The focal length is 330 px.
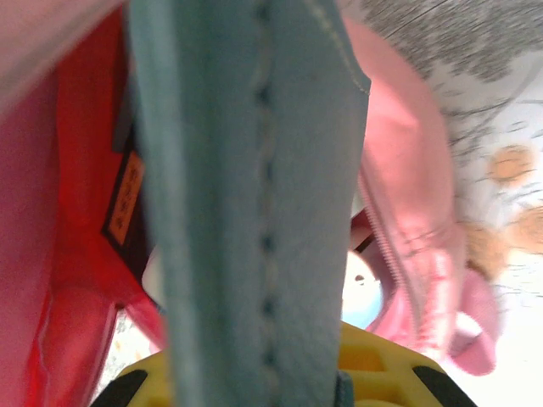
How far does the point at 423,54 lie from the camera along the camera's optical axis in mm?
205

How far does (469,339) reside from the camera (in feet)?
0.621

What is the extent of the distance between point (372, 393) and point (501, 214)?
0.561 ft

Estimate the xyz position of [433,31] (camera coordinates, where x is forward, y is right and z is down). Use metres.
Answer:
(0.201, 0.098, -0.105)

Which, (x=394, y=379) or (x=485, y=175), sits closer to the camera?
(x=394, y=379)

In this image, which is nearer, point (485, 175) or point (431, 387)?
point (431, 387)

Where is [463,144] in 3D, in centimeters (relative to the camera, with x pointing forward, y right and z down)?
(19.5, 11.2, -3.5)

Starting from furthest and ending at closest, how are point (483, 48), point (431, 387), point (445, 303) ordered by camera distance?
1. point (483, 48)
2. point (445, 303)
3. point (431, 387)

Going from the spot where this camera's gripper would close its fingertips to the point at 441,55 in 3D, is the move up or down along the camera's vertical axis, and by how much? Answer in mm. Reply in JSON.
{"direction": "up", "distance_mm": 125}

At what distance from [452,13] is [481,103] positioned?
5.7cm

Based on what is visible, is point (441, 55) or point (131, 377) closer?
point (131, 377)

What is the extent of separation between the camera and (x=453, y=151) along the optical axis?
198 mm

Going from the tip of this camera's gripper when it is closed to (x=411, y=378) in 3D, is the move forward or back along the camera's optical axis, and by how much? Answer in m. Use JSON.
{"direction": "back", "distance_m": 0.035}

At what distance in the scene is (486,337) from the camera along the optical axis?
0.611ft

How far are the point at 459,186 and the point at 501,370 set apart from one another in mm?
109

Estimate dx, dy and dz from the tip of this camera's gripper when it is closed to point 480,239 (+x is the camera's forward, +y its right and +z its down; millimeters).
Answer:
(99, 120, -14)

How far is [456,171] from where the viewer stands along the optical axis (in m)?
0.198

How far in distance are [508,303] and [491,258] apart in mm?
27

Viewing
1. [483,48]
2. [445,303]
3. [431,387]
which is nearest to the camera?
[431,387]

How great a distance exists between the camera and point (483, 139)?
188 mm

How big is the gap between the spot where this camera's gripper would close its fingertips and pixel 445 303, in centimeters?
11.0

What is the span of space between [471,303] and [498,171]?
2.99 inches

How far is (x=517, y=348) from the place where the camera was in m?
0.184

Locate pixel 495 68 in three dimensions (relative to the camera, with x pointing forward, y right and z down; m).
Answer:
(0.182, 0.123, -0.075)

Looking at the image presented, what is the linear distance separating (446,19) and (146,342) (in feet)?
1.551

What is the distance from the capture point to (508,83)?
0.179 m

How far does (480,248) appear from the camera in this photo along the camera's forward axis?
0.193m
